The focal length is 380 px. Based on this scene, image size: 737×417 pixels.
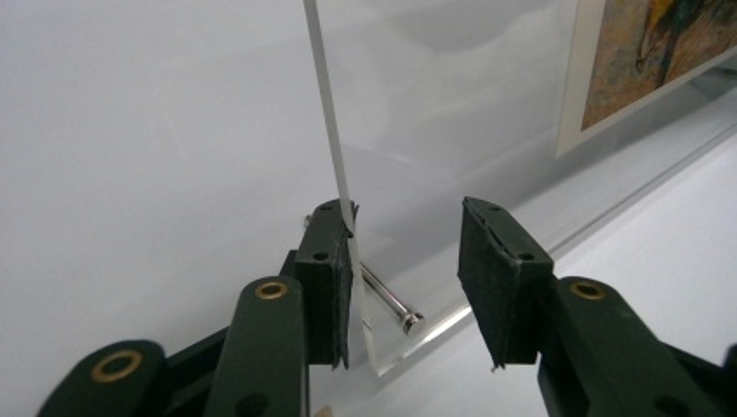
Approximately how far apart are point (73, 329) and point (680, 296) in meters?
0.237

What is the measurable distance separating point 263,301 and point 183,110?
16.3 cm

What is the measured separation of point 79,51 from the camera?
0.698 feet

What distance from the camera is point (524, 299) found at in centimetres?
7.5

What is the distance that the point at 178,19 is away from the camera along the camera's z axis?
244 mm

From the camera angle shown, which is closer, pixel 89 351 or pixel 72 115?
pixel 89 351

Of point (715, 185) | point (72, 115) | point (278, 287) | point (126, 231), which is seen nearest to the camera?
point (278, 287)

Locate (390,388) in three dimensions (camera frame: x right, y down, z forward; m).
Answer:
(0.007, 0.060, 0.126)

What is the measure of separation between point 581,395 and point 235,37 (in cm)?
25.7

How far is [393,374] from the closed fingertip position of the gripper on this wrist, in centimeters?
5.2

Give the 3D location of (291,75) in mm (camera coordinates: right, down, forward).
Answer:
(-46, -79, 223)

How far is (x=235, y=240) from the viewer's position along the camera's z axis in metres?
0.153

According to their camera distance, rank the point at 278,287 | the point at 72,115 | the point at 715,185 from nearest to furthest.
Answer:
the point at 278,287, the point at 72,115, the point at 715,185

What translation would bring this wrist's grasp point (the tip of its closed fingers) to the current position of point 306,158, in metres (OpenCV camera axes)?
(-0.040, -0.032, 0.071)

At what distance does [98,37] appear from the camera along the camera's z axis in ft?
0.731

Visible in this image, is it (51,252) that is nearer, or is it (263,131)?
(51,252)

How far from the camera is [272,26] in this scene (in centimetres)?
25.3

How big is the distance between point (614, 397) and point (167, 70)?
9.53 inches

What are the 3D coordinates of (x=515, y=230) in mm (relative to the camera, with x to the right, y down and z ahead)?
(33, 5, 86)

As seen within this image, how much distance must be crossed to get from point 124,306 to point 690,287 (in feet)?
0.756

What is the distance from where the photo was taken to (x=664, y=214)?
191 mm

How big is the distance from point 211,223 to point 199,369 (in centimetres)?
10.0

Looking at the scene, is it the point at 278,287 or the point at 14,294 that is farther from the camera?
the point at 14,294

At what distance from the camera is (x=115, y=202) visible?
15.7 cm

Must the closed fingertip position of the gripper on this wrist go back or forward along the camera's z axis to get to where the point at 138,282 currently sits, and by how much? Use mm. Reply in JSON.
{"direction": "forward", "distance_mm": 24}

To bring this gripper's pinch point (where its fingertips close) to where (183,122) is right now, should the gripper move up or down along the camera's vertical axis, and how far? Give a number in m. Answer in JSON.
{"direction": "up", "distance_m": 0.051}

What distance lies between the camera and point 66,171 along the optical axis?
16.3cm
